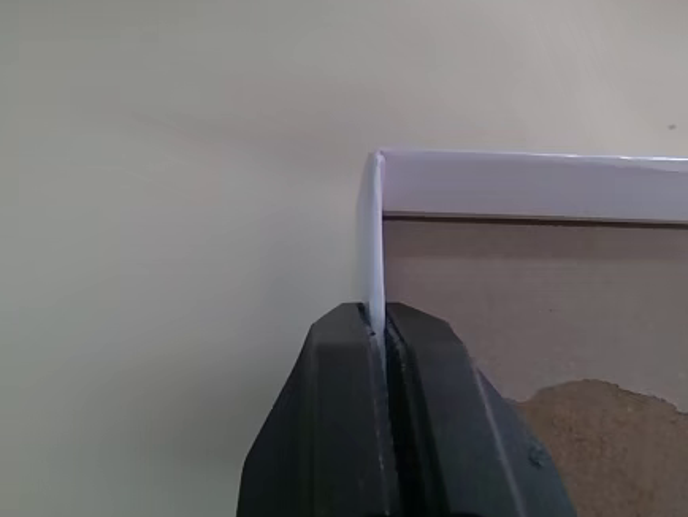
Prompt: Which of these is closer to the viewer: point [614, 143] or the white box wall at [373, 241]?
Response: the white box wall at [373, 241]

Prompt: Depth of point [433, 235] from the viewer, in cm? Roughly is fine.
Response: 12 cm

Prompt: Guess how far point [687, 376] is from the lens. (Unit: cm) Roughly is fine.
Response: 11 cm

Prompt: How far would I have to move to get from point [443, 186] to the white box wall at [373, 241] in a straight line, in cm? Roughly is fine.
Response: 2 cm

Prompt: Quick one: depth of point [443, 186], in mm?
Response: 117 mm

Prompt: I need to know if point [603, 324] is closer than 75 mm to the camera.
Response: no

